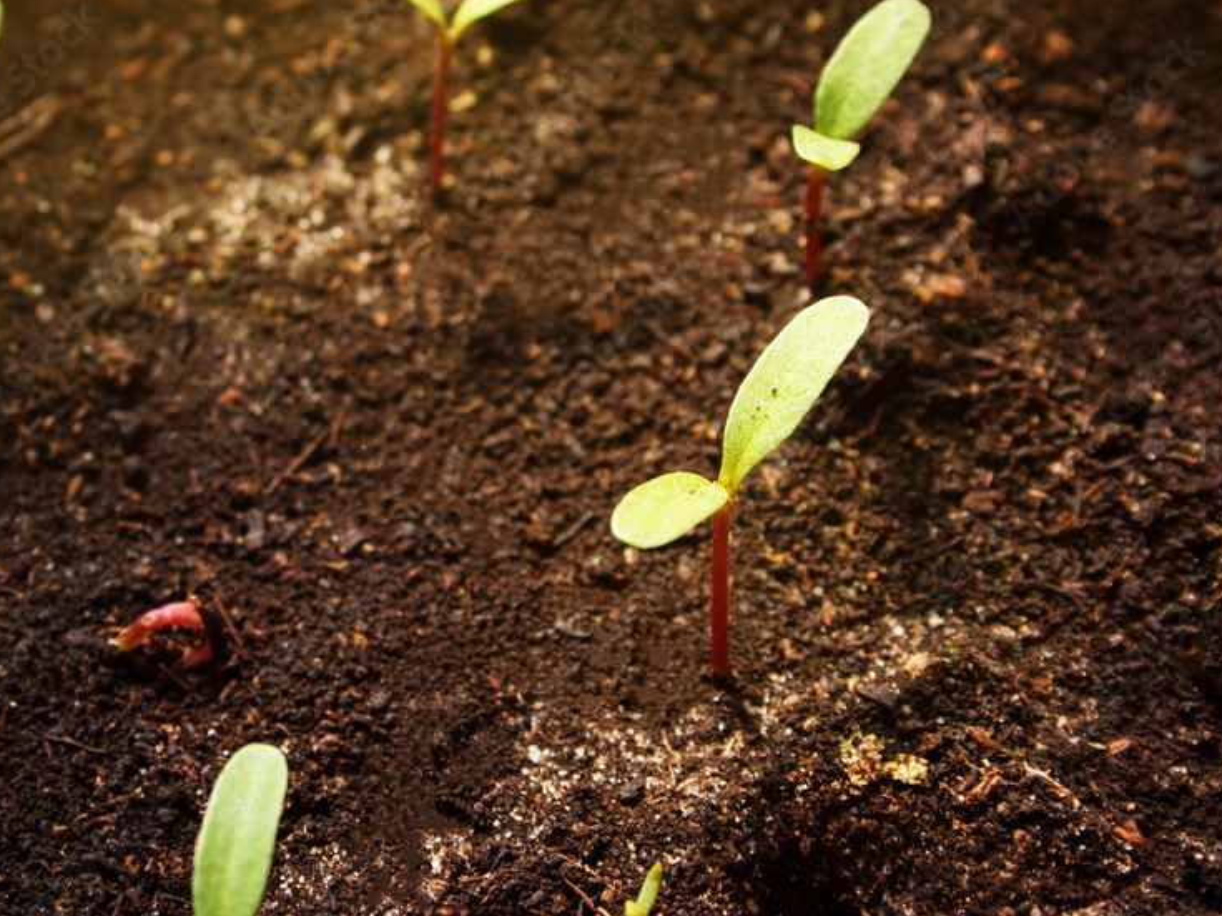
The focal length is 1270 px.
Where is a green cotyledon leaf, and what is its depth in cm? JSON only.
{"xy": [788, 383], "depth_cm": 11.1}
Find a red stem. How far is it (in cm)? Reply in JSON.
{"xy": [720, 594], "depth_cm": 11.9}
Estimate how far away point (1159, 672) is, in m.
0.123
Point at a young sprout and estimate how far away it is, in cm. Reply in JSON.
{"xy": [744, 446], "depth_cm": 11.2}
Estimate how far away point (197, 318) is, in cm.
14.8
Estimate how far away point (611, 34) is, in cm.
16.5
